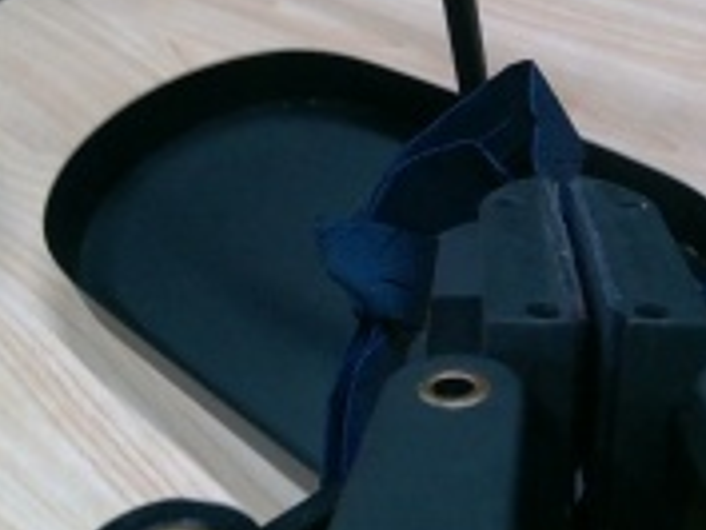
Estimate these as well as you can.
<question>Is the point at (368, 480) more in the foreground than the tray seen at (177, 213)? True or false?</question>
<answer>true</answer>
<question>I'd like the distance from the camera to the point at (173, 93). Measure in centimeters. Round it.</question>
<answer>41 cm</answer>
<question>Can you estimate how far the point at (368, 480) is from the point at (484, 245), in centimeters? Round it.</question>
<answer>4 cm</answer>
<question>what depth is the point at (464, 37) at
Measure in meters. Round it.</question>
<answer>0.30 m</answer>
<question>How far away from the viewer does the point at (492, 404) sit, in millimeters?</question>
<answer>70 mm</answer>
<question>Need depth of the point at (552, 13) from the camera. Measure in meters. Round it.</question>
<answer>0.43 m</answer>
